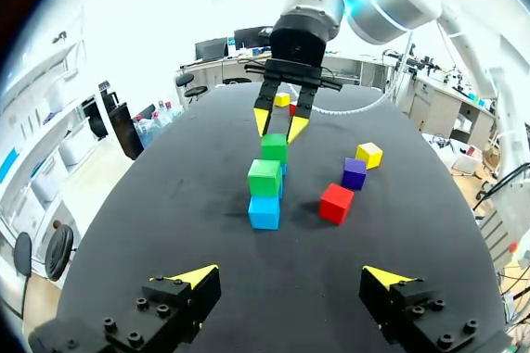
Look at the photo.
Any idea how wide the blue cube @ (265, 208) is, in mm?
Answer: 33
